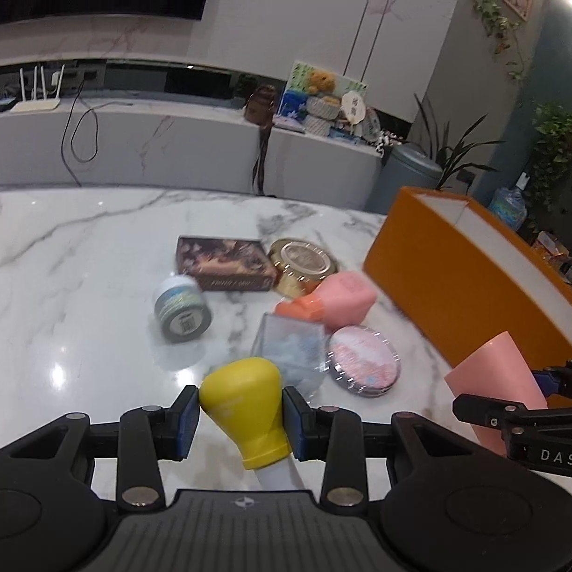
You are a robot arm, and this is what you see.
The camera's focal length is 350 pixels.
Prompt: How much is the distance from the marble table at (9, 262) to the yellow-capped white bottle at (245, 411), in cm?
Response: My estimate is 29.3 cm.

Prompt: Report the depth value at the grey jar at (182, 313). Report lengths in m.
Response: Estimated at 0.248 m.

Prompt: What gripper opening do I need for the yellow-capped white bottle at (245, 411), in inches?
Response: roughly 1.1 in

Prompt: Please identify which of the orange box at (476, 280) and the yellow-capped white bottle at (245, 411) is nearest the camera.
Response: The yellow-capped white bottle, by the look of it.

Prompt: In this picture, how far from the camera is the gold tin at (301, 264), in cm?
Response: 33.5 cm or so.

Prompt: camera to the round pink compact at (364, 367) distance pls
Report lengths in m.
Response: 0.276 m.

